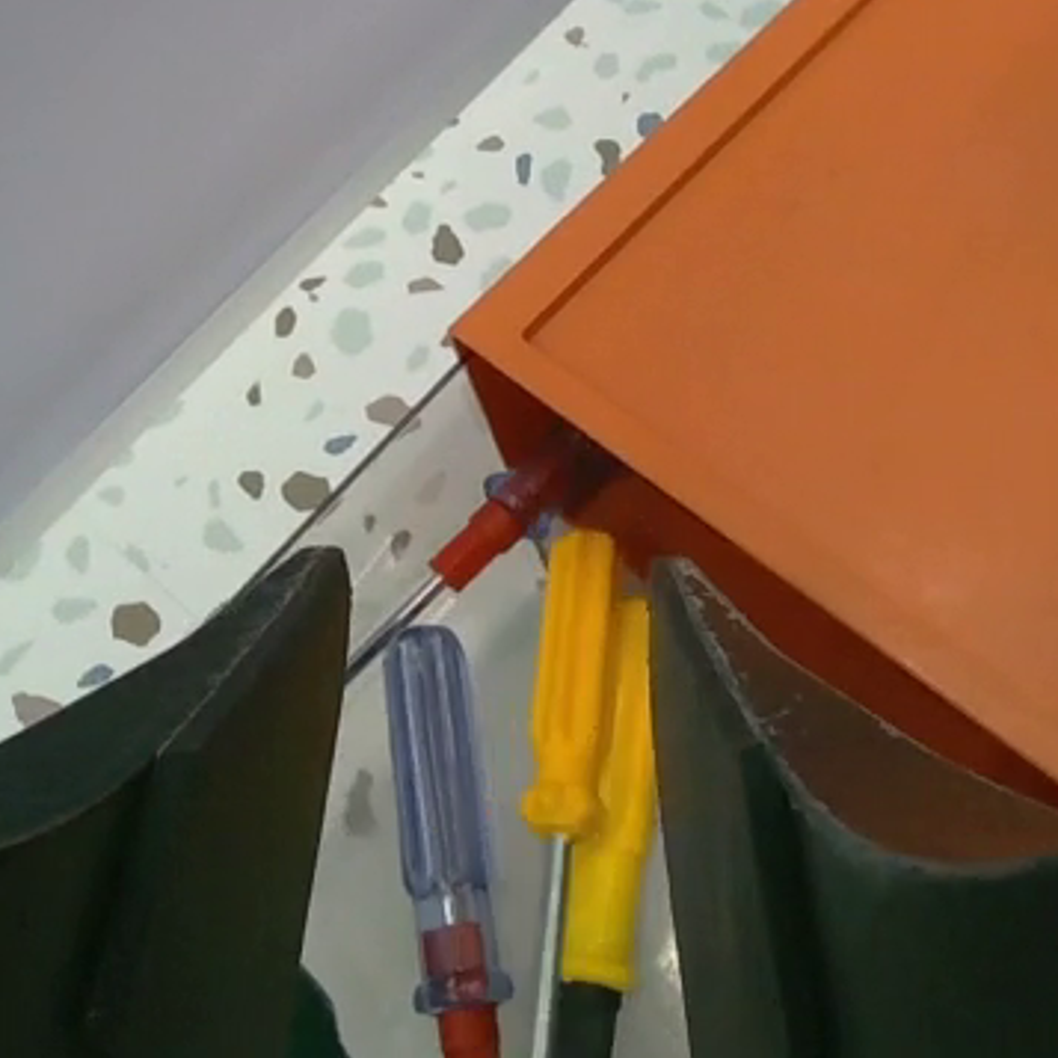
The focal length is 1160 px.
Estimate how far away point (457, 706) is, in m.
0.28
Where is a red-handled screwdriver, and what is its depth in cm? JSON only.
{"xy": [496, 531], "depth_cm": 27.7}
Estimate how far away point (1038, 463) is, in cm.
21.4
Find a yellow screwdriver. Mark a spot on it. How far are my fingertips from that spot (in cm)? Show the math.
Where the fingertips would meet: at (494, 583), depth ≈ 14.8 cm
Yellow screwdriver: at (585, 742), depth ≈ 24.4 cm
Forward = object depth - fingertip depth = 24.4 - 14.8 = 9.6 cm
Right of the fingertips ≈ 1.4 cm
Down from the fingertips ≈ 5.0 cm
Total distance = sqrt(forward^2 + right^2 + down^2) = sqrt(9.6^2 + 1.4^2 + 5.0^2) = 10.9 cm
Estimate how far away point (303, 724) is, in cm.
11.9
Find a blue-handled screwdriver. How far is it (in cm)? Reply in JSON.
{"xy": [437, 772], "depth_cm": 26.2}
